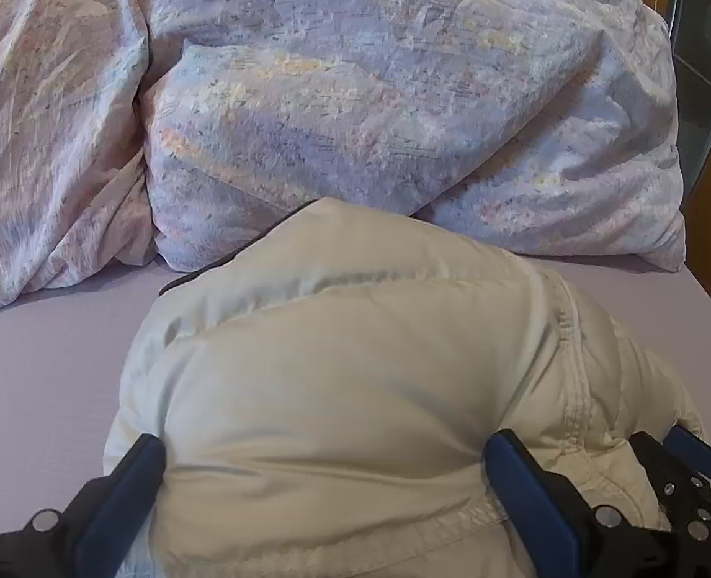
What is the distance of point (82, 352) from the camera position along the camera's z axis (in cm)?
20.2

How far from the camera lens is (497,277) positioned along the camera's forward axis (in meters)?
0.133

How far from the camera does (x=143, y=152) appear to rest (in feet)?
0.827

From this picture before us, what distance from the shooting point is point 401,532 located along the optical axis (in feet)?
0.286

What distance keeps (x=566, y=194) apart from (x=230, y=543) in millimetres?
317

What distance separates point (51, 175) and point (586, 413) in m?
0.353

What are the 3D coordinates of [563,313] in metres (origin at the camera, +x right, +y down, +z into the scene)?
(0.080, 0.007, 0.131)

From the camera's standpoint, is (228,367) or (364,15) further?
(364,15)

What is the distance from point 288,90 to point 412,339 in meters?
0.198

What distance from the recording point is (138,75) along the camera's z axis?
0.216 m

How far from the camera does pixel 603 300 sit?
0.275 metres

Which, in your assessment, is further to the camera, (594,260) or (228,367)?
(594,260)

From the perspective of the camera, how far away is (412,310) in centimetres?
11.6

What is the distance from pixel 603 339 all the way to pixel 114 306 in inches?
11.59

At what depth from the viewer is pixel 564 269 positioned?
299 mm

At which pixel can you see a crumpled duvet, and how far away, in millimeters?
[393,103], 240 millimeters

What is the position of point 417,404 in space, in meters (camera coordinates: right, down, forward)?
(0.018, 0.032, 0.103)

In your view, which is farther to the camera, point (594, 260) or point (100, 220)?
point (594, 260)
